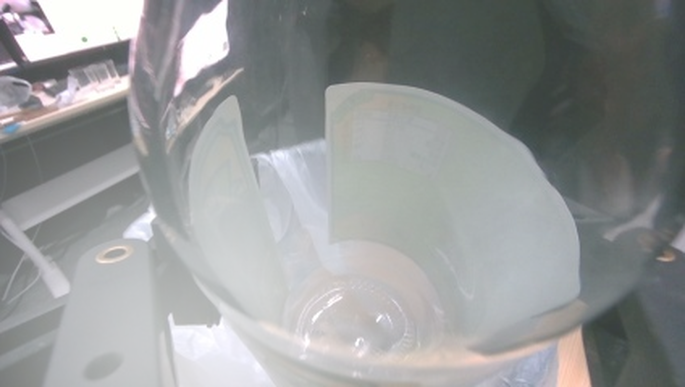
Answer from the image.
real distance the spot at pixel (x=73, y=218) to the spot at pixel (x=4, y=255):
0.29 m
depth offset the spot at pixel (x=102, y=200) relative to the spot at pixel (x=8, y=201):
0.37 m
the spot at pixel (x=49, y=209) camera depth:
1.45 m
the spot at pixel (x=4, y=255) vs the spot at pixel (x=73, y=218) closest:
the spot at pixel (x=4, y=255)
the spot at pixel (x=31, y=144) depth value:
1.46 m
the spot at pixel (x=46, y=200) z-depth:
1.46 m
